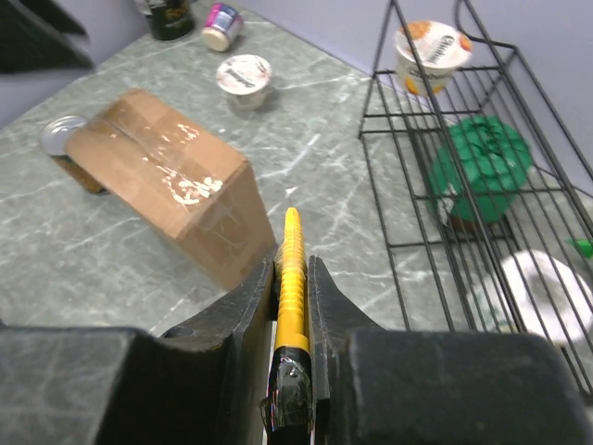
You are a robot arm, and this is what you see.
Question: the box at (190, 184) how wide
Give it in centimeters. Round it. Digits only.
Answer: 10

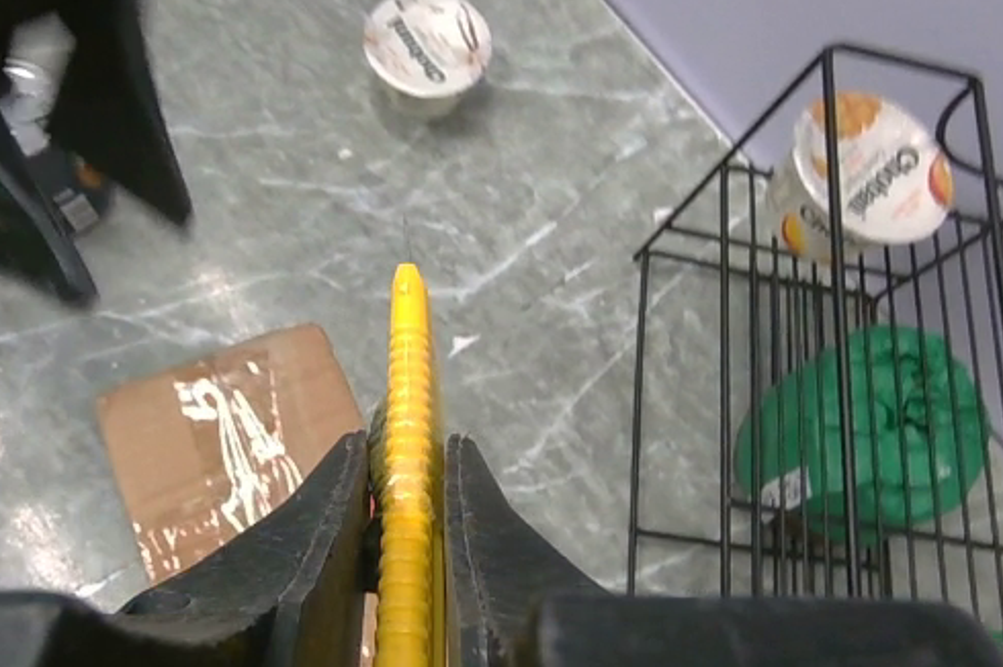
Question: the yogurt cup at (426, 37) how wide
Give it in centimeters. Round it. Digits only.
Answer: 10

